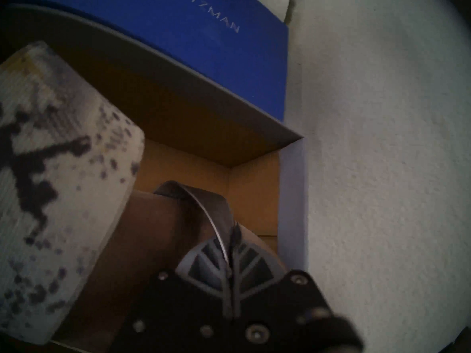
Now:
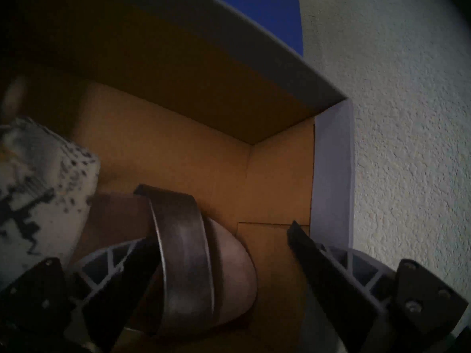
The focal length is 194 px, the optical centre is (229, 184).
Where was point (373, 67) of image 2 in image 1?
[341, 123]
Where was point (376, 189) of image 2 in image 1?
[332, 224]
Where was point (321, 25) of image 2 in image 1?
[304, 74]
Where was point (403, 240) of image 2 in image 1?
[351, 267]
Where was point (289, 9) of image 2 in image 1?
[276, 68]
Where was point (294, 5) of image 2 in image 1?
[281, 63]
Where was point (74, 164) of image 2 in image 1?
moved
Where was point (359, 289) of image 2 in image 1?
on the gripper
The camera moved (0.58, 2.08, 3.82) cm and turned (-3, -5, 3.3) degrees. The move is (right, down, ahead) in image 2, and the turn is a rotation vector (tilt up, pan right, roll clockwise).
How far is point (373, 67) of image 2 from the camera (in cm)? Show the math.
Same point in image 1: (341, 123)
Lens distortion: too large to triangulate
Depth by eye ≈ 15.1 cm
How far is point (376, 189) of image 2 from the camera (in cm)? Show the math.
Same point in image 1: (332, 224)
Lens distortion: too large to triangulate
Depth by eye ≈ 14.3 cm
